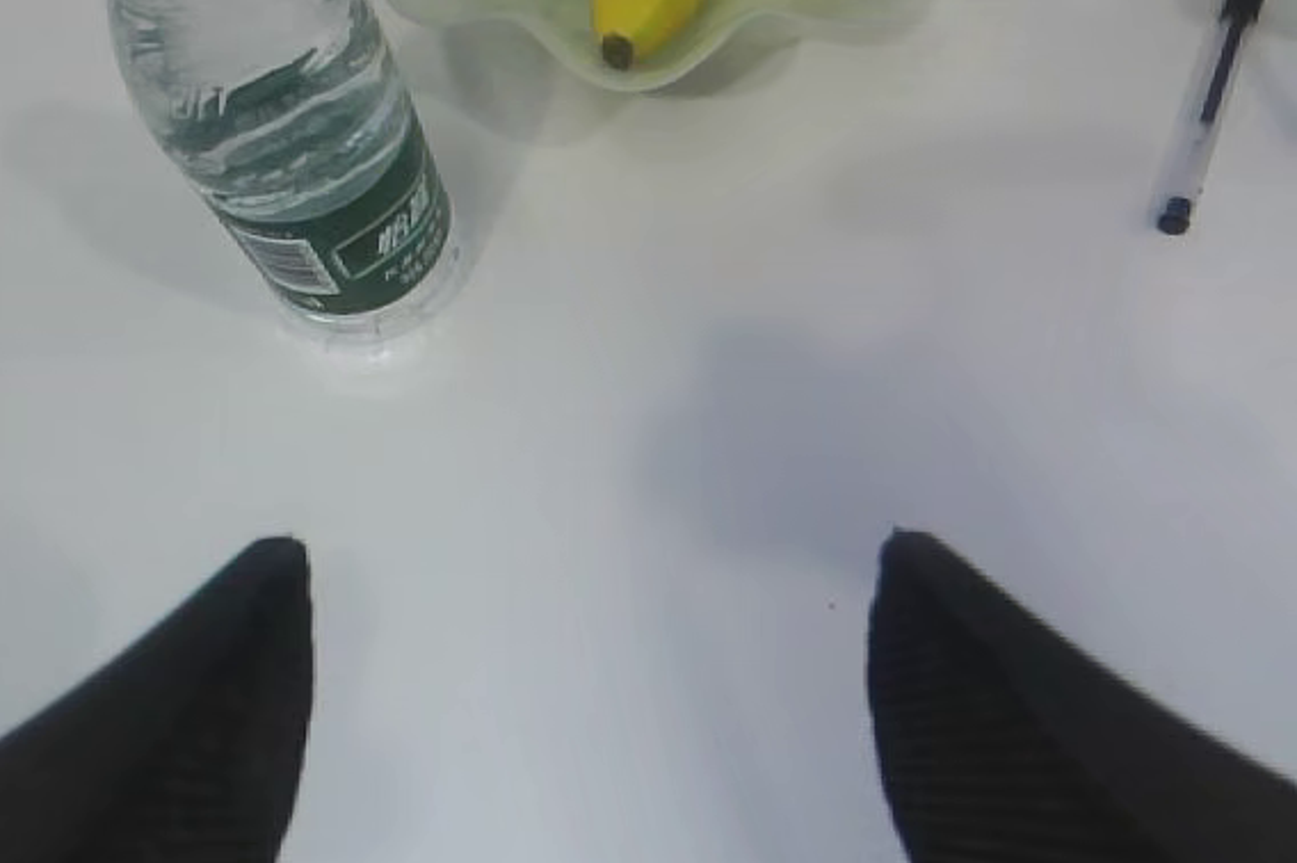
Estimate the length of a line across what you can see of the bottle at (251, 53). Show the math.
Actual size ≈ 5.5 cm
Opposite edges: (135, 104), (368, 2)
Size in pixels = √((368 - 135)² + (104 - 2)²) = 254 px
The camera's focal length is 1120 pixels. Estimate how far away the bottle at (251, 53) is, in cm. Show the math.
Distance = focal length × actual size / size in pixels = 1120 × 5.5 / 254 = 24.3 cm
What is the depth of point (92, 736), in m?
0.08
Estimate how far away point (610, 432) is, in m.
0.33
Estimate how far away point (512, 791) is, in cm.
28.8
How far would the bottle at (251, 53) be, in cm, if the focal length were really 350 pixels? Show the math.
Distance = focal length × actual size / size in pixels = 350 × 5.5 / 254 = 7.6 cm
